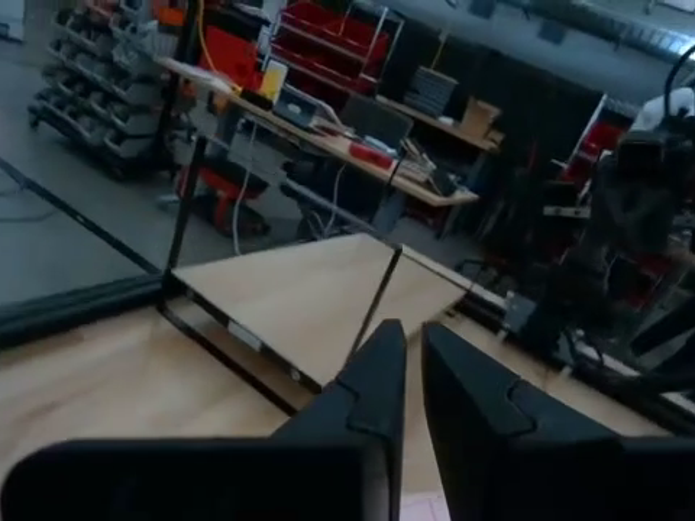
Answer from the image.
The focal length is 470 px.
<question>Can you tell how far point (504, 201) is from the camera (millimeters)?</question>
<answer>4254 millimeters from the camera.</answer>
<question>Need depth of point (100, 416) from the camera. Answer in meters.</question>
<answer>It's 0.332 meters away.</answer>
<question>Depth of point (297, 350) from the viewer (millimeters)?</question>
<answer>That's 410 millimeters.</answer>
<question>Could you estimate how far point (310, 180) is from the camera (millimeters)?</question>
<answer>2916 millimeters.</answer>
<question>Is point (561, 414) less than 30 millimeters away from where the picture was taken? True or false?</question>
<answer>false</answer>
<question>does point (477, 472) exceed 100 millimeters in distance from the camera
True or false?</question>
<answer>false</answer>
